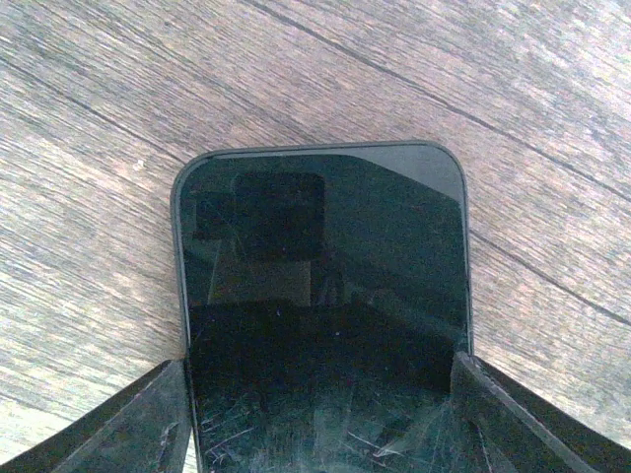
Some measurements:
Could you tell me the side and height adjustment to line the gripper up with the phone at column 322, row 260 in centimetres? right by 0.0 centimetres, up by 2.9 centimetres
